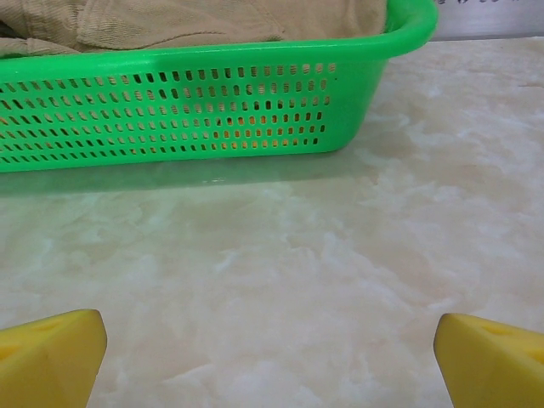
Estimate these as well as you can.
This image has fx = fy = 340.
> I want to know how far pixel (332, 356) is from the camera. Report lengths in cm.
15.6
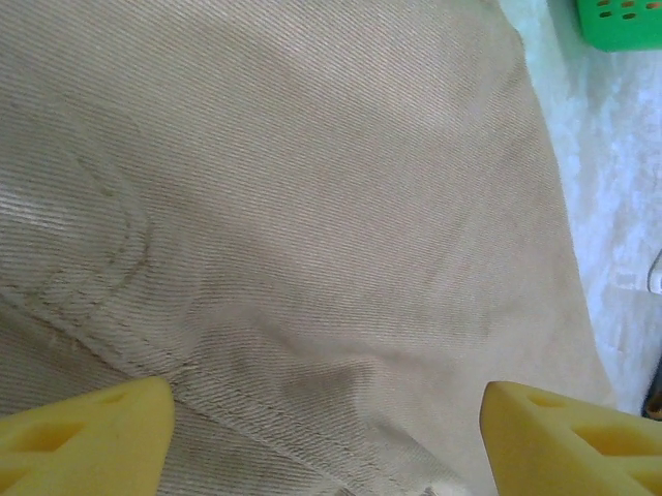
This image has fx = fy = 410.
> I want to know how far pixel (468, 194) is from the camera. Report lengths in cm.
21.1
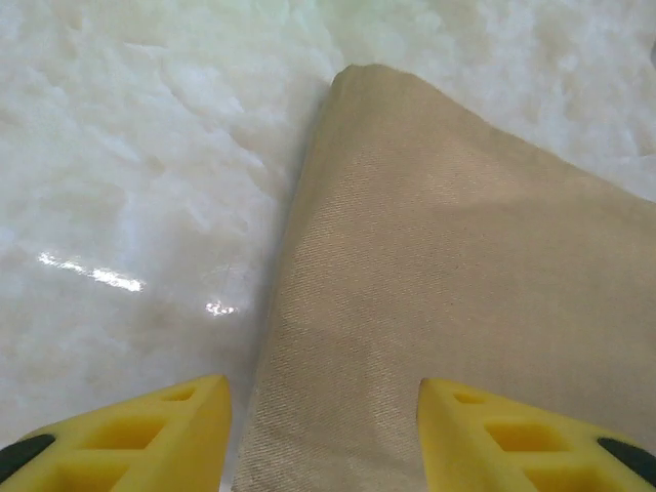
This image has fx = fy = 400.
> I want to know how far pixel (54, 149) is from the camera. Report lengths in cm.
20.1
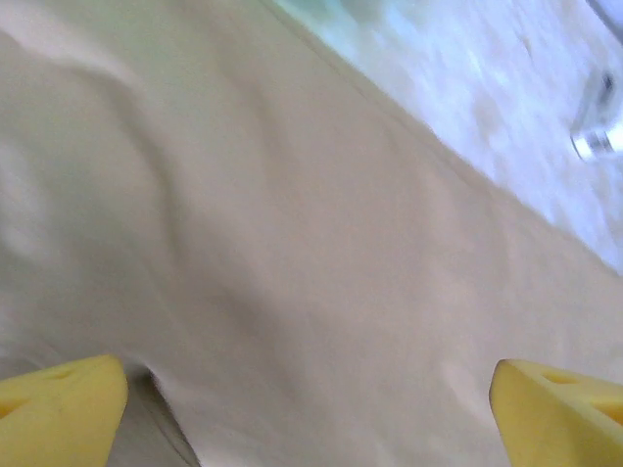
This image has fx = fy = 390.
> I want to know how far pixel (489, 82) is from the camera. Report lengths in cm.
31.2
